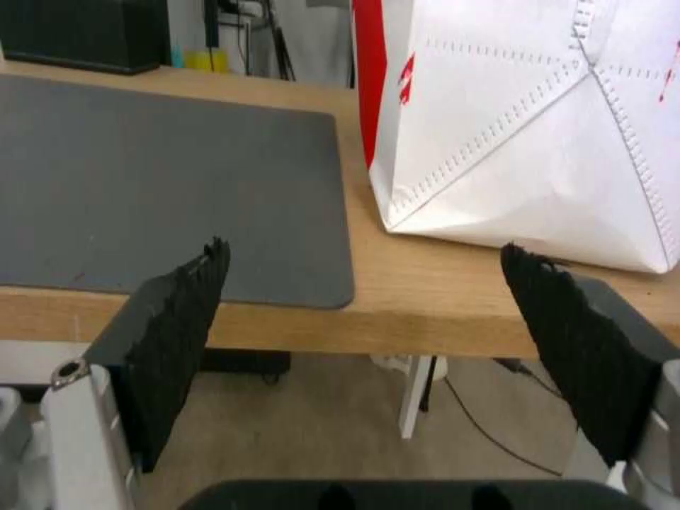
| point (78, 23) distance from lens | 52.1 centimetres |
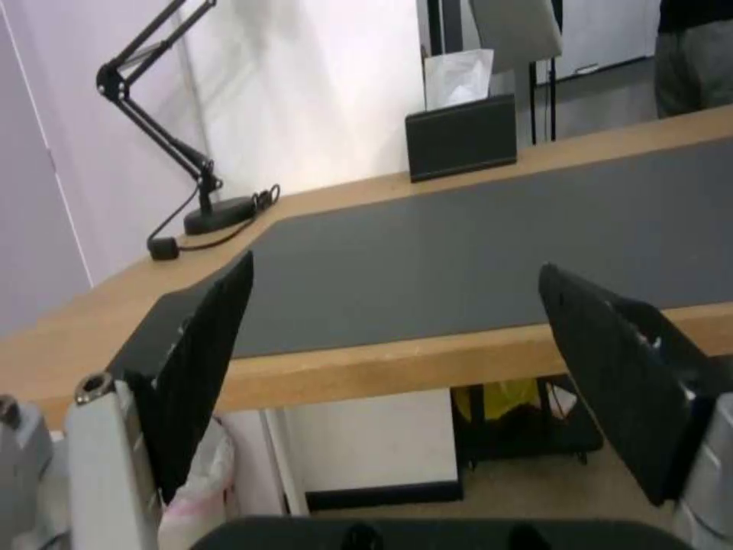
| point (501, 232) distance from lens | 39.4 centimetres |
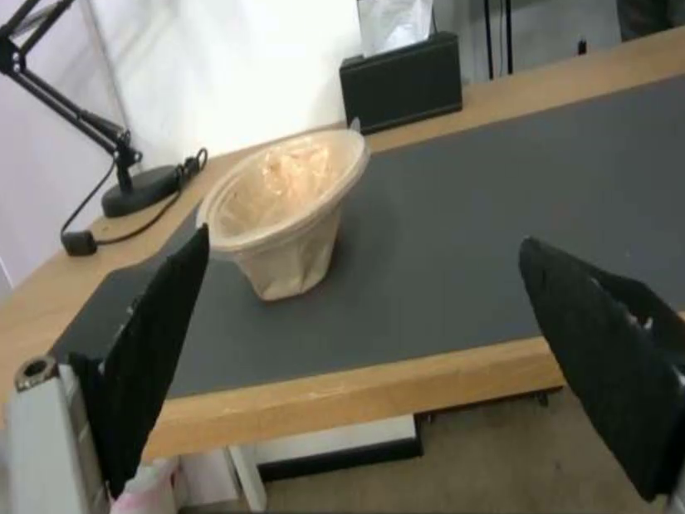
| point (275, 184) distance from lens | 43.6 centimetres |
